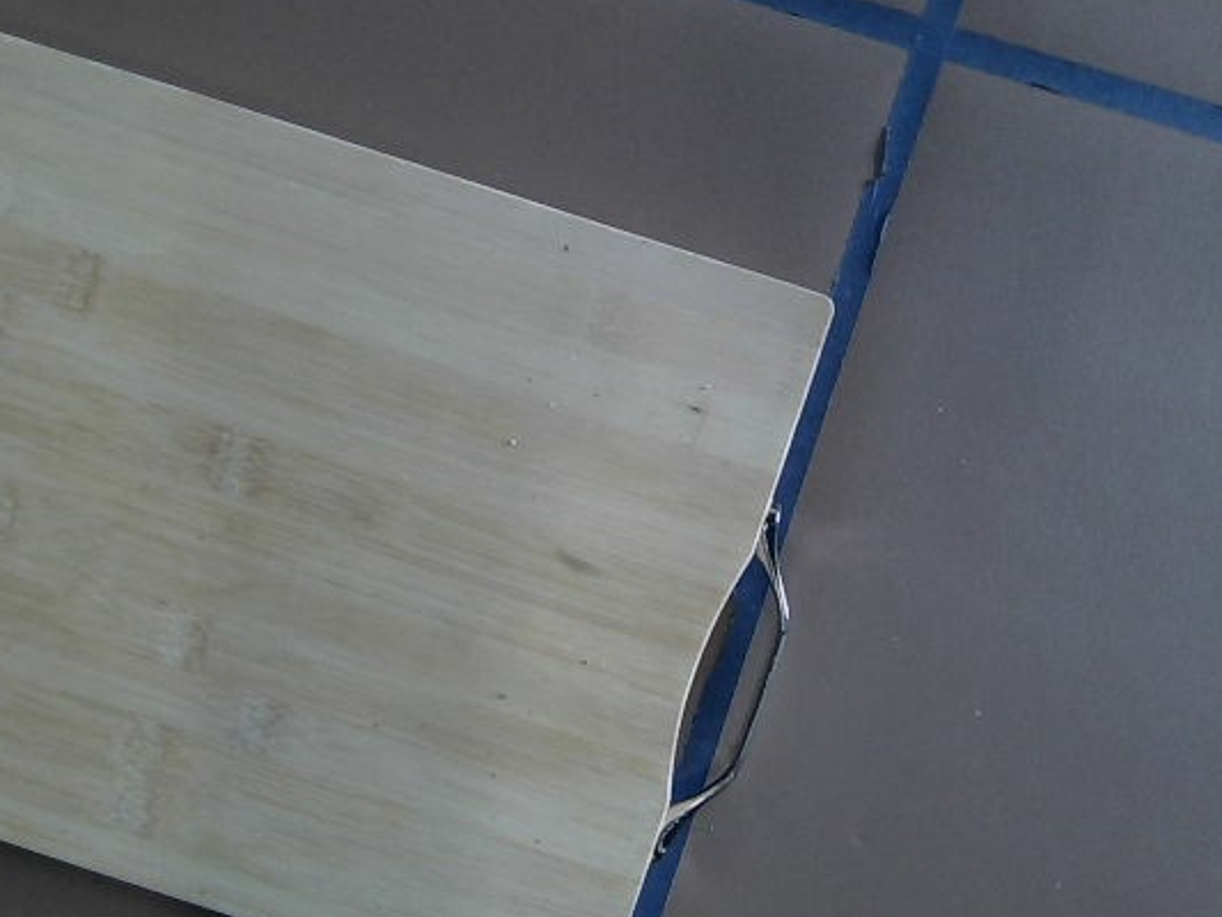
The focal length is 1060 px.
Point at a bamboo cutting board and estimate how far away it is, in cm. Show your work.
Location: (322, 477)
Edges: (120, 877), (354, 148)
Apparent size = √((354 − 120)² + (877 − 148)²) = 766 px
Physical size ≈ 24.0 cm
Distance from the camera = focal length × physical size ÷ apparent size = 1060 × 24.0 ÷ 766 = 33.2 cm
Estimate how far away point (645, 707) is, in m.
0.33
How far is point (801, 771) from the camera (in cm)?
33.8
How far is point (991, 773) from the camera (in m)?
0.34
